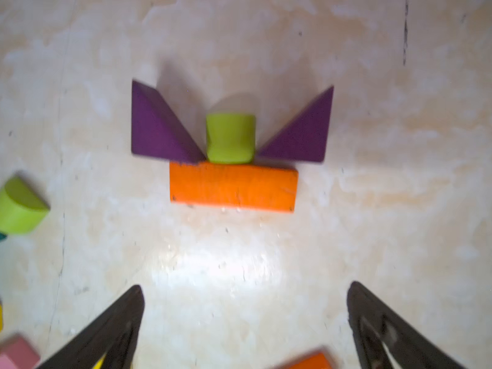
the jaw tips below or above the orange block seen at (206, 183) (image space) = below
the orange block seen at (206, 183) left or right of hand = left
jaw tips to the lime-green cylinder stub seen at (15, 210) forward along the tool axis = 2.6 in
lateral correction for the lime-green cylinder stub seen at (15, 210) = left
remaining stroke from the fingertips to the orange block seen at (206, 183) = 2.6 in
